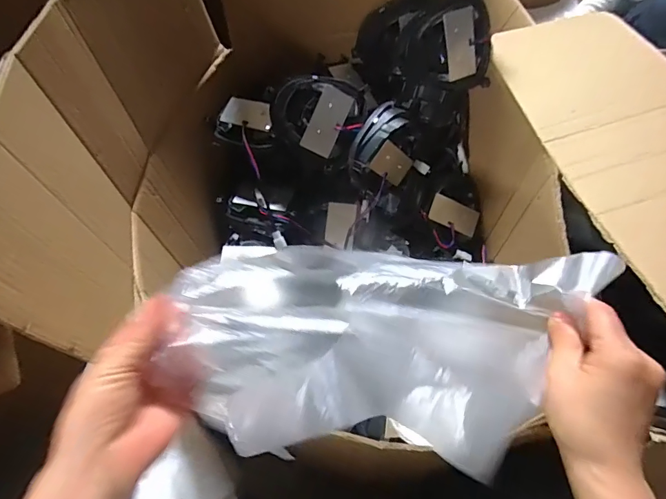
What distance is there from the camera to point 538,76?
0.64 m

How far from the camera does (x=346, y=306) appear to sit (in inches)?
13.26

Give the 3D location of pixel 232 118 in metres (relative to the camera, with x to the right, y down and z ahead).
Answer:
(-0.172, -0.223, 0.724)

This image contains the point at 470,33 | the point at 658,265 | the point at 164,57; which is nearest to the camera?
the point at 658,265

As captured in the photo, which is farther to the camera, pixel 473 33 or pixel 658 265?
pixel 473 33

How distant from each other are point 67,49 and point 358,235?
0.47 m

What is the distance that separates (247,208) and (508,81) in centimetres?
46.3

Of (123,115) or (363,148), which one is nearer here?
(123,115)

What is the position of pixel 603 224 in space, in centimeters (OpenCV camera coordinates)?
(31.0, -2.9, 48.6)

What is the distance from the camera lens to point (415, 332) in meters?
0.33

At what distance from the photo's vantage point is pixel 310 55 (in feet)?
2.48

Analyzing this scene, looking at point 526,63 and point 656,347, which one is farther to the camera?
point 526,63

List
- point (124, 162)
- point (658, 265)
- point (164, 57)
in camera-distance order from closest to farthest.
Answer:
point (658, 265), point (124, 162), point (164, 57)

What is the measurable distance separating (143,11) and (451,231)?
587 mm

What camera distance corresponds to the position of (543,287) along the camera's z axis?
348 millimetres

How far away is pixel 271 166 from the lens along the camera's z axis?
704 millimetres

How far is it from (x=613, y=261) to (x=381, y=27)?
53.4 centimetres

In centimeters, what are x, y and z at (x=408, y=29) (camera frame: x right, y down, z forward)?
(11.8, -34.6, 66.4)

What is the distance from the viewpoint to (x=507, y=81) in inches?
25.36

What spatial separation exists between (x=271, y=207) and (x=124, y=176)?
9.45 inches

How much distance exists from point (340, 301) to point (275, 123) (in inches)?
16.51

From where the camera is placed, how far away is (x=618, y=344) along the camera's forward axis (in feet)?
0.95

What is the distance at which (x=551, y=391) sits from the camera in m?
0.30
